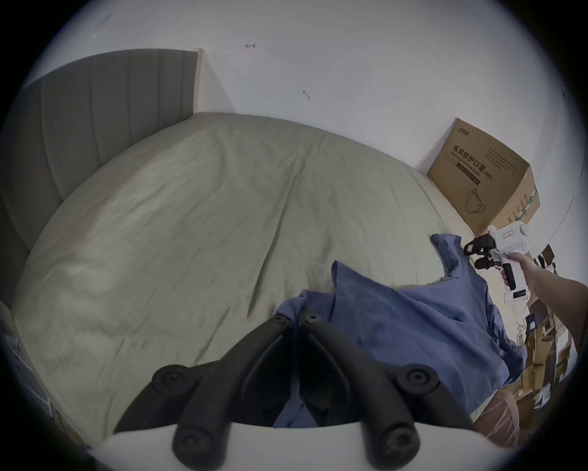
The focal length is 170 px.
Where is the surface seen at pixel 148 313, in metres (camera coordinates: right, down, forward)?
(-0.150, 0.079, 0.127)

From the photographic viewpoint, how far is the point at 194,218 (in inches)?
8.75

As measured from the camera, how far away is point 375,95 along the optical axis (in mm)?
649

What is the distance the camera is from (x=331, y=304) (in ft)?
0.607

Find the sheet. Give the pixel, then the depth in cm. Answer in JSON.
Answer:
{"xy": [190, 222], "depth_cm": 21.6}

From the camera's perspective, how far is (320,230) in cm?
26.5

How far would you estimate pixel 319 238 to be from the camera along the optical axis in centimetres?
25.3

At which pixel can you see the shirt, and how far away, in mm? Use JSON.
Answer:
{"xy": [414, 318], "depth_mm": 195}

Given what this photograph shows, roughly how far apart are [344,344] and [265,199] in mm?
254

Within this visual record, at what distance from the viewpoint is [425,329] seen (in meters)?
0.184

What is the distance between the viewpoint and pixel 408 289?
223mm

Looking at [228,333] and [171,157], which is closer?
[228,333]

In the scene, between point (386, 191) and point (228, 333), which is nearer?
point (228, 333)

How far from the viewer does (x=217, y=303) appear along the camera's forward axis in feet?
0.521

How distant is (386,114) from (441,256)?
2.755 feet

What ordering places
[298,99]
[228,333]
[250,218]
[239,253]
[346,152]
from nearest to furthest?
[228,333] < [239,253] < [250,218] < [346,152] < [298,99]

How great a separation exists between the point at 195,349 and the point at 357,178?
49.9 cm

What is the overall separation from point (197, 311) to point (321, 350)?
13.7 cm

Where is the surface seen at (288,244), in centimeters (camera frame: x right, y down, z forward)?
(-0.8, 1.1, 23.2)

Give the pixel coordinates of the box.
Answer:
(483,179)
